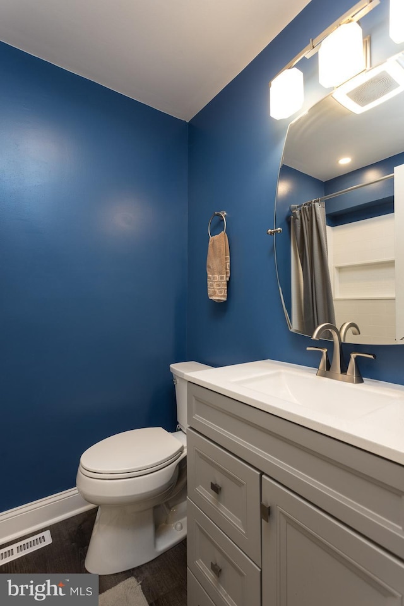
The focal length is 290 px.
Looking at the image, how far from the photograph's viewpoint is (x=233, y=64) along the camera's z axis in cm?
159

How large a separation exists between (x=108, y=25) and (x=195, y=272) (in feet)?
4.34

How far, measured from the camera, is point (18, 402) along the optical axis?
1496mm

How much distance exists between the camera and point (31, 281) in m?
1.54

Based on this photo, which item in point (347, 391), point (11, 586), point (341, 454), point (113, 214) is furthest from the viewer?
point (113, 214)

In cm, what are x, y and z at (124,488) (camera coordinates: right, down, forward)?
(-31, 75, 119)

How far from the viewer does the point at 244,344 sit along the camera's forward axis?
1589 mm

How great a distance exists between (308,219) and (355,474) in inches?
38.2

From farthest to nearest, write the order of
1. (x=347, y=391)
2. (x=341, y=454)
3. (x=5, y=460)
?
(x=5, y=460)
(x=347, y=391)
(x=341, y=454)

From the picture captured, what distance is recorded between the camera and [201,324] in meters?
1.93

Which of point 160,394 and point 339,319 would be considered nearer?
point 339,319

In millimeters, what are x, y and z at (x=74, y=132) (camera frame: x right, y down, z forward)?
(-721, -959, 1658)

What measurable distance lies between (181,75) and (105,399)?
6.32ft

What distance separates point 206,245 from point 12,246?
3.50 ft

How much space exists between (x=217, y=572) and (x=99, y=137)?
2.11 metres

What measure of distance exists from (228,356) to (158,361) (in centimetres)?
51

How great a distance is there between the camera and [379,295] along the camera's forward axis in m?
1.02

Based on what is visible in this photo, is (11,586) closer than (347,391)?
No

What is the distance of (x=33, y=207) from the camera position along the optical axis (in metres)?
1.54

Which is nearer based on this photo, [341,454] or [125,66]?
[341,454]

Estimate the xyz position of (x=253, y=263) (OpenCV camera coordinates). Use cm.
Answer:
(27, -21, 154)

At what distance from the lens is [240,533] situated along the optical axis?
85 cm

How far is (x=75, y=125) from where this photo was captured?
5.45 ft
